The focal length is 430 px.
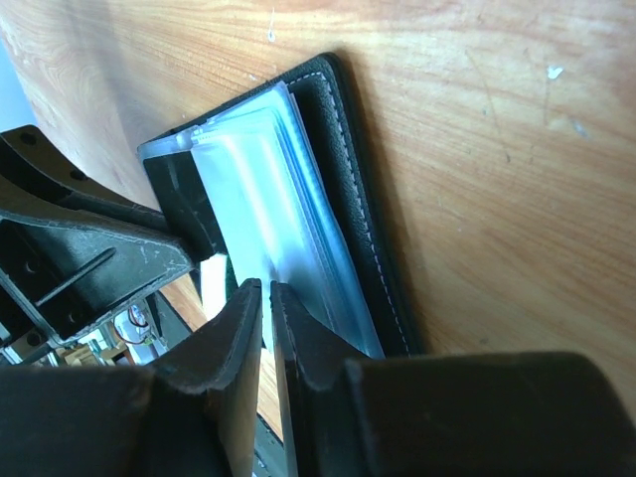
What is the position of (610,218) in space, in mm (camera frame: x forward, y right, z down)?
(69, 44, -3)

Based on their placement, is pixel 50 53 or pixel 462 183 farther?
pixel 50 53

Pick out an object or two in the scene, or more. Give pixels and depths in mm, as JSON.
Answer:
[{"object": "card holder", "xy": [351, 149], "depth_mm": 98}]

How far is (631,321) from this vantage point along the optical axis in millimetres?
74

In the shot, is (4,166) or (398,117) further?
(4,166)

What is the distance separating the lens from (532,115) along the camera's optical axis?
7.0cm

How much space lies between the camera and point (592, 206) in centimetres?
7.0

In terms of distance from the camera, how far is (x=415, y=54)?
80 millimetres

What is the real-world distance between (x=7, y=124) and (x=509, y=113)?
0.71 meters

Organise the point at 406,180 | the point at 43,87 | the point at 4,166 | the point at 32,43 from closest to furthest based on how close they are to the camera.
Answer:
1. the point at 406,180
2. the point at 4,166
3. the point at 32,43
4. the point at 43,87

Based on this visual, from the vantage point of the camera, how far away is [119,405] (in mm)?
31

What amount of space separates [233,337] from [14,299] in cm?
15.0

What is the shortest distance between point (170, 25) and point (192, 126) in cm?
3.6

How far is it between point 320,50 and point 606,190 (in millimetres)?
63

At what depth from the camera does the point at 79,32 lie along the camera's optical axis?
0.756ft

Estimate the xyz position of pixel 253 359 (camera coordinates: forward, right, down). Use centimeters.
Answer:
(10.9, -1.7, 3.1)

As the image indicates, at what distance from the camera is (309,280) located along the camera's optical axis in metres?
0.12

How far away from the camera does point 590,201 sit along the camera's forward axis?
7.0 cm
